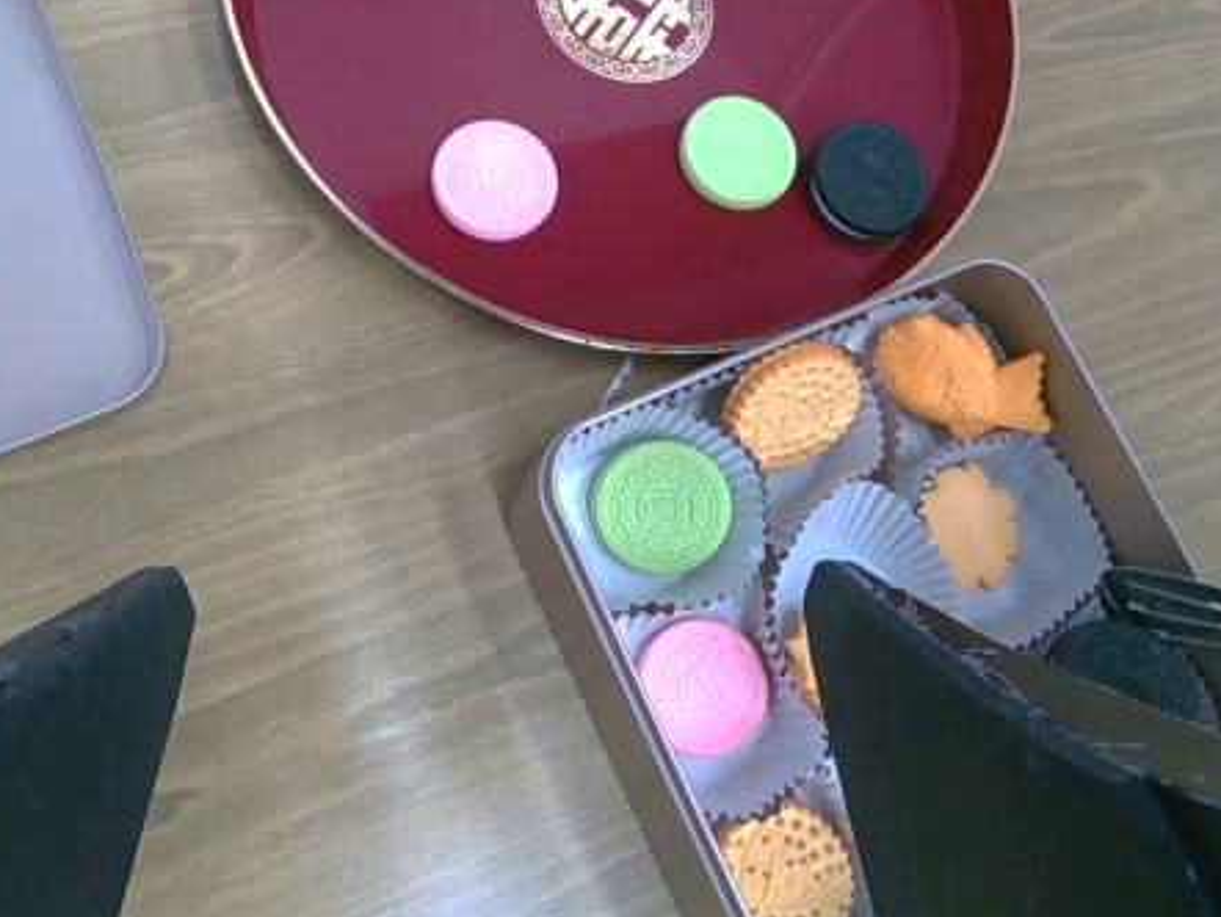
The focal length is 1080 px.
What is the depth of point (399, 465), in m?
0.36
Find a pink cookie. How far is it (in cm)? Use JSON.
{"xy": [493, 178], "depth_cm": 37.7}
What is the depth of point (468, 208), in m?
0.37
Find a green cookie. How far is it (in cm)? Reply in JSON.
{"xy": [658, 509], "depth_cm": 35.1}
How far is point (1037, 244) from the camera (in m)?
0.42
